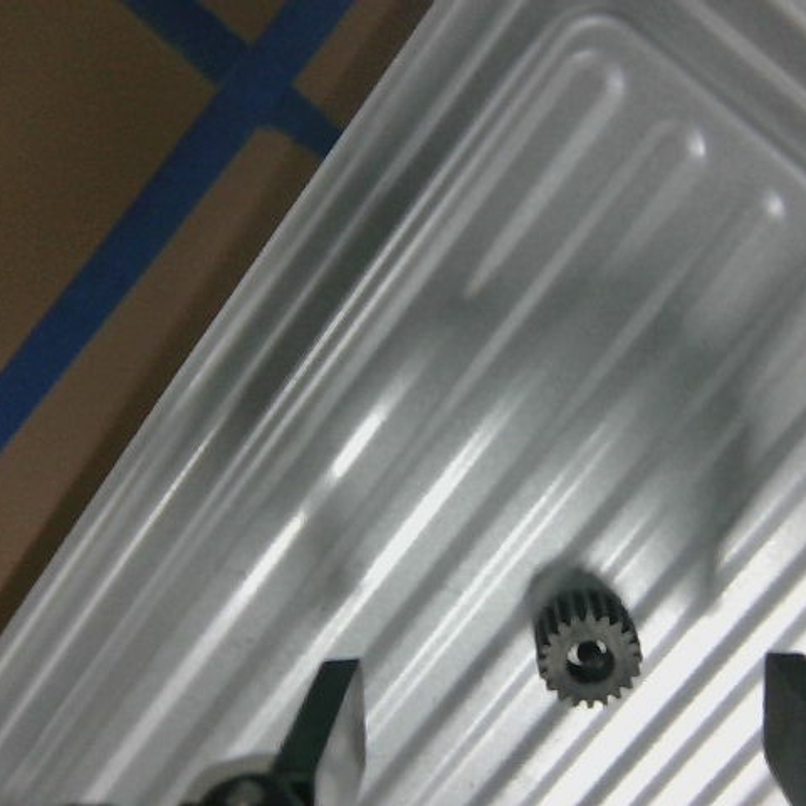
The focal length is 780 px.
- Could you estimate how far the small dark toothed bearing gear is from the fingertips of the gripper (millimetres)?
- Distance is 12 mm.
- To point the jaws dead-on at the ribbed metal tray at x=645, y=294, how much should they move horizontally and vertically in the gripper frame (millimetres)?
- 17 mm right and 79 mm up to line up with the ribbed metal tray.
